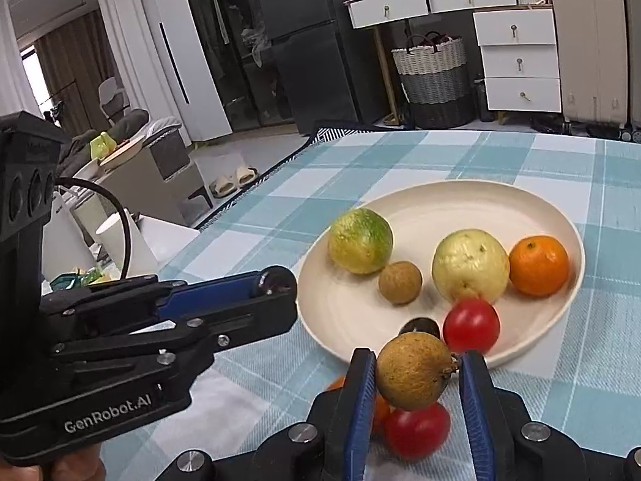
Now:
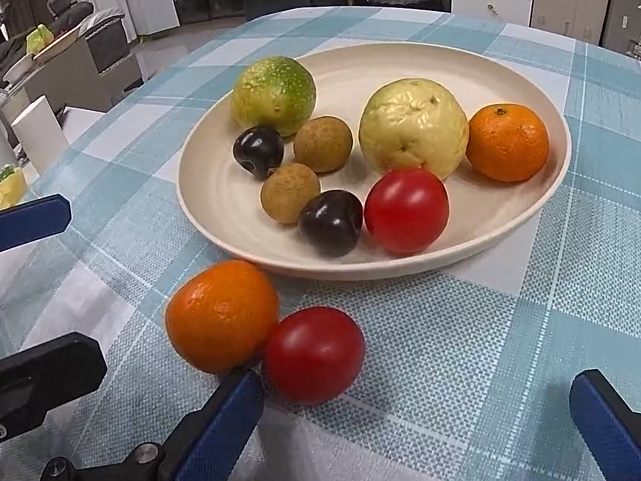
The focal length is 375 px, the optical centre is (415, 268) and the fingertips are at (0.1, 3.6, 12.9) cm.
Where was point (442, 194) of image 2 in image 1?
[494, 316]
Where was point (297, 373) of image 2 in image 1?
[407, 441]
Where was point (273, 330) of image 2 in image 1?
[389, 414]
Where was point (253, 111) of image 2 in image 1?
[349, 256]
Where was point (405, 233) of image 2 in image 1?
[471, 345]
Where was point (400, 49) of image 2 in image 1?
[450, 186]
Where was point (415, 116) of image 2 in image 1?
[470, 263]
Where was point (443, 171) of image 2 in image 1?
[494, 297]
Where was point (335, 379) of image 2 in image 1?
[431, 443]
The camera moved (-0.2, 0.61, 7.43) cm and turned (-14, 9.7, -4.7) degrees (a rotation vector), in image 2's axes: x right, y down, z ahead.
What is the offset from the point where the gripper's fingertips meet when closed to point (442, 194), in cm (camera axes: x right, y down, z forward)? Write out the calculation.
Match in image 1: (494, 316)
Lens distortion: too large to triangulate
Estimated depth ~ 14.5 cm
Right of the camera = (x - centre x) * depth / focal length = (442 - 415) * 14.5 / 375 = 1.0 cm
Down from the camera = (y - centre y) * depth / focal length = (194 - 268) * 14.5 / 375 = -2.9 cm
From the fingertips = (right, down, depth) - fingertips = (1.0, -2.9, 14.5) - (0.1, 3.6, 12.9) = (0.9, -6.5, 1.6) cm
Between the fingers? no
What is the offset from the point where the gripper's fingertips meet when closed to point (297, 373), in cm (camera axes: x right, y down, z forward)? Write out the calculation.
Match in image 1: (407, 441)
Lens distortion: too large to triangulate
Estimated depth ~ 11.0 cm
Right of the camera ~ -3.7 cm
Down from the camera ~ 3.3 cm
From the fingertips = (right, down, depth) - fingertips = (-3.7, 3.3, 11.0) - (0.1, 3.6, 12.9) = (-3.8, -0.3, -1.9) cm
Between the fingers? maybe
